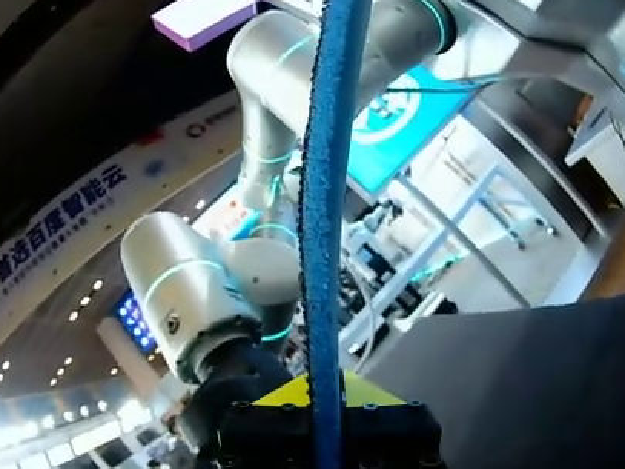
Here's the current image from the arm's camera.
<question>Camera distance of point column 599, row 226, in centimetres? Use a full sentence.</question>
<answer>Point column 599, row 226 is at a depth of 132.7 cm.</answer>
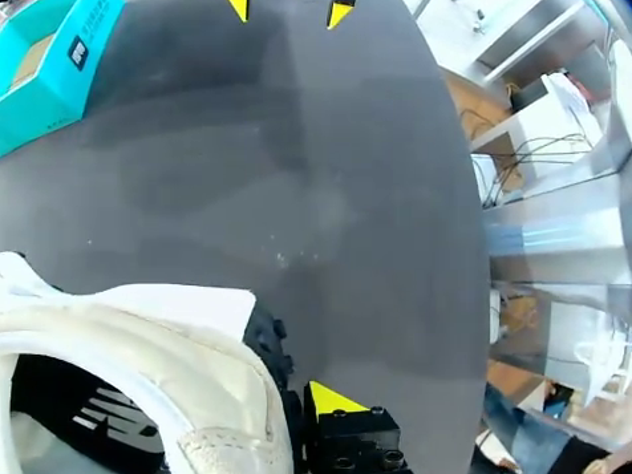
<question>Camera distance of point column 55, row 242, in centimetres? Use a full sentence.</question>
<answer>Point column 55, row 242 is at a depth of 27.5 cm.</answer>
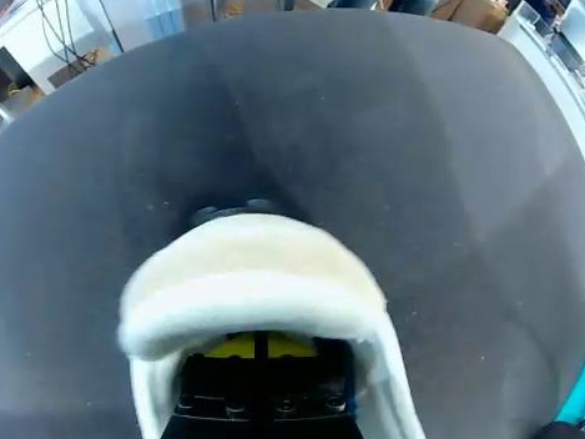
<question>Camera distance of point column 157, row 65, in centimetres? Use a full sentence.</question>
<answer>Point column 157, row 65 is at a depth of 18.1 cm.</answer>
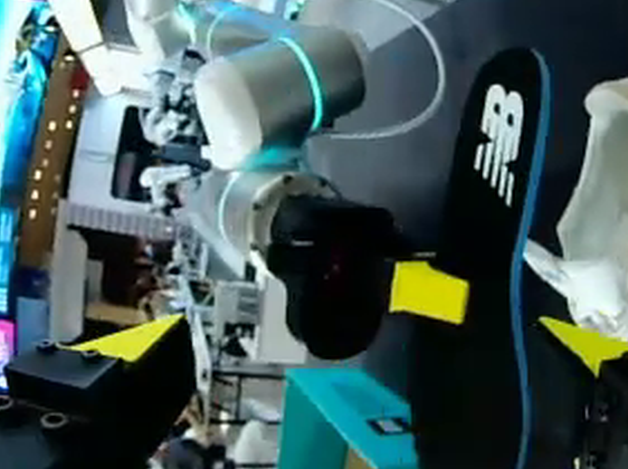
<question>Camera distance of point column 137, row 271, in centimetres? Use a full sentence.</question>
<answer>Point column 137, row 271 is at a depth of 692.6 cm.</answer>
